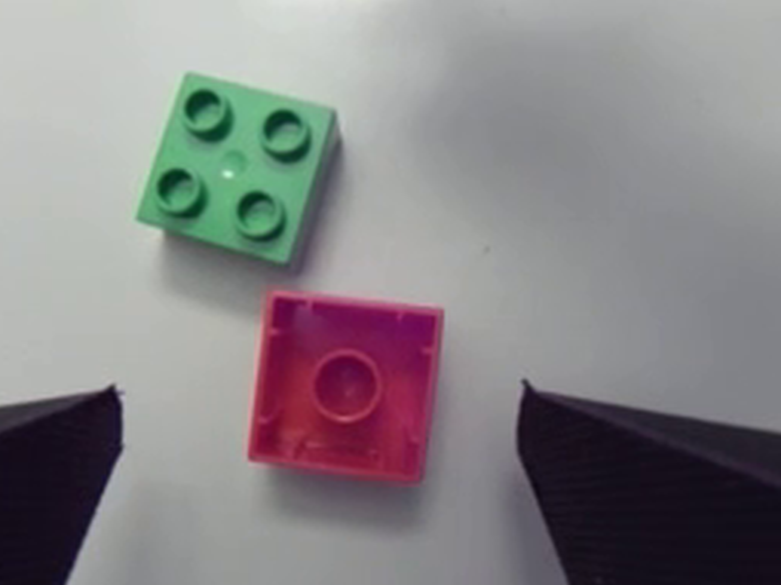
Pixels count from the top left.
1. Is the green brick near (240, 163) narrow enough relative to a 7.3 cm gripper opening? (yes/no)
Yes.
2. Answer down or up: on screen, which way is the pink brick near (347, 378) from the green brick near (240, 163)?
down
